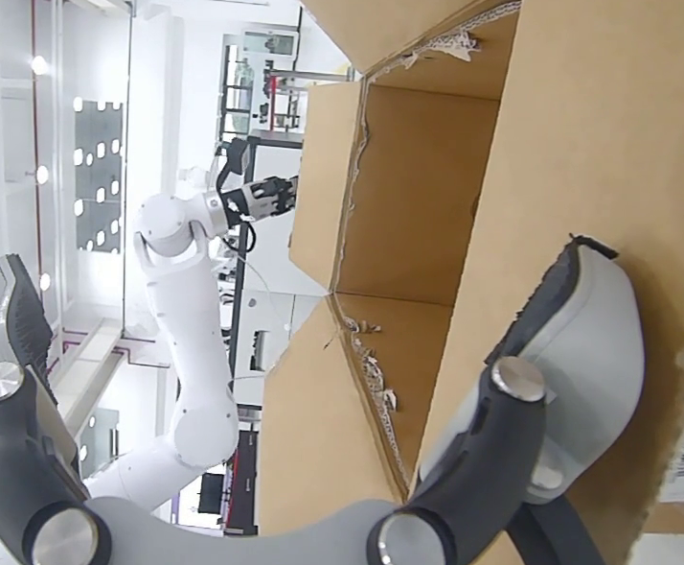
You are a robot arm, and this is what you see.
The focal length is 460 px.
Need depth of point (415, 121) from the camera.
18.5 inches, roughly.
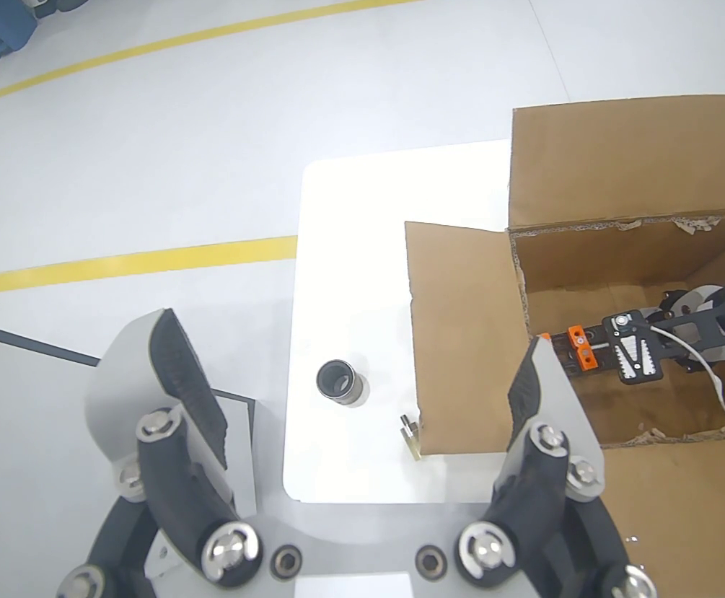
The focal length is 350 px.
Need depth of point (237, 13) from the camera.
80.4 inches, roughly.
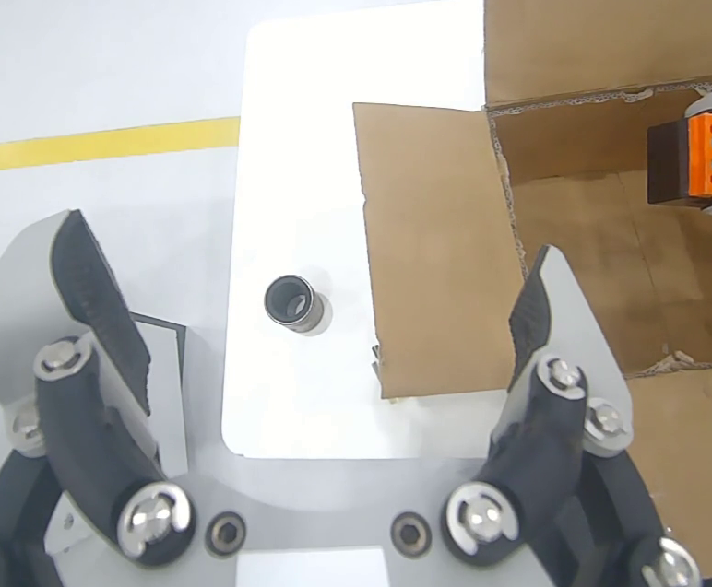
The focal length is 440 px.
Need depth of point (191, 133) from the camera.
49.2 inches, roughly.
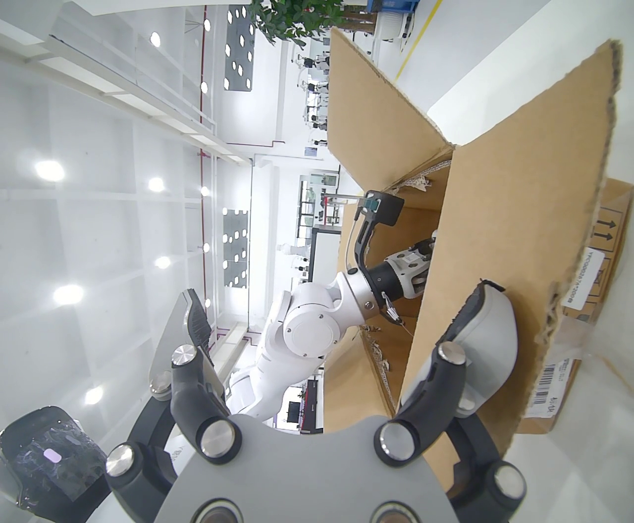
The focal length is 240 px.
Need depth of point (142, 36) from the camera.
134.1 inches, roughly.
